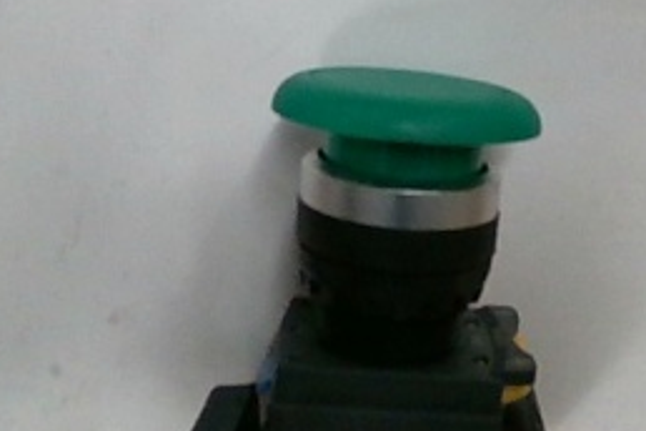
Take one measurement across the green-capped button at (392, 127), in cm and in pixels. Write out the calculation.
Real size ≈ 3.2 cm
Edges: (309, 127), (539, 127)
Apparent size = 539 − 309 = 230 px
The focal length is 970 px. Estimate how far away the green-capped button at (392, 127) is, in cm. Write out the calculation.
Depth = focal length × real size / apparent size = 970 × 3.2 / 230 = 13.5 cm
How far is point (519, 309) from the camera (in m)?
0.171
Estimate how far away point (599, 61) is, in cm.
16.7
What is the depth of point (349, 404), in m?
0.130
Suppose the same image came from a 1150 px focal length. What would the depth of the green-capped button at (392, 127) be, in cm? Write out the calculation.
Depth = focal length × real size / apparent size = 1150 × 3.2 / 230 = 16.0 cm
